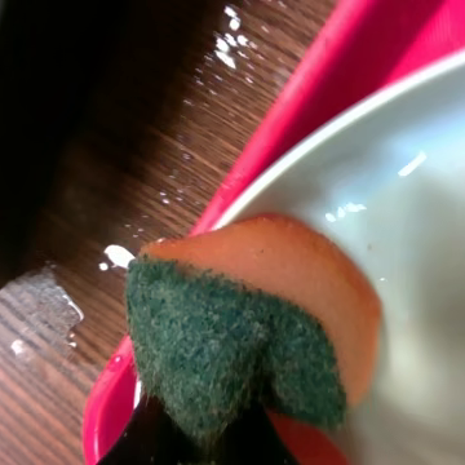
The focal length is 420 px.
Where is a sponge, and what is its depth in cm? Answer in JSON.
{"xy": [255, 302], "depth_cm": 7.4}
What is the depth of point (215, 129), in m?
0.10
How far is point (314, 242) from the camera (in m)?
0.09
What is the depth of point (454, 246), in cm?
8.4
